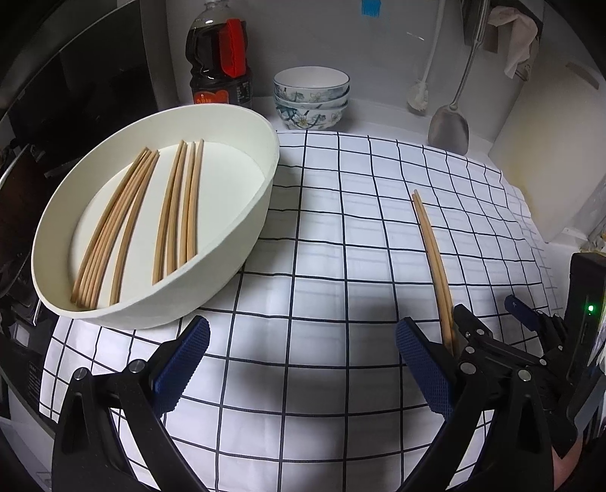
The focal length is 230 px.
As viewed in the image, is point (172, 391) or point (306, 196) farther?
point (306, 196)

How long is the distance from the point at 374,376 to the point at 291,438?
8.2cm

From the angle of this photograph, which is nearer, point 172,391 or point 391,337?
point 172,391

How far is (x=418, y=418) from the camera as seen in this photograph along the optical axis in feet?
0.46

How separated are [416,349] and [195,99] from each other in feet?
1.33

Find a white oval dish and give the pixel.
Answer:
(242, 211)

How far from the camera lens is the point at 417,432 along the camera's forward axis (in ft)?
0.43

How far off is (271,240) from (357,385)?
155 mm

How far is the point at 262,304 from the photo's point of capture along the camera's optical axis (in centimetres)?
19.2

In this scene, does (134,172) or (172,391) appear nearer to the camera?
(172,391)

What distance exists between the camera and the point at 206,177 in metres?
0.24

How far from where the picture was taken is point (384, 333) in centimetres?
18.4

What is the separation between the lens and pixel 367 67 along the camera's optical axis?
313 millimetres

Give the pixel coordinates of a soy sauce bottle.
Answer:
(219, 60)

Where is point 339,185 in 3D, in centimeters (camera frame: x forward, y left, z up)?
(28.0, -4.5, 8.5)

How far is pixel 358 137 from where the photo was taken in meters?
0.32

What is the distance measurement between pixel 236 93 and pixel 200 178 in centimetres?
15.9

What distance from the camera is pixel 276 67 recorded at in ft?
1.05

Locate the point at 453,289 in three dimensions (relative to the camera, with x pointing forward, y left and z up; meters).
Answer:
(0.210, -0.162, -0.039)
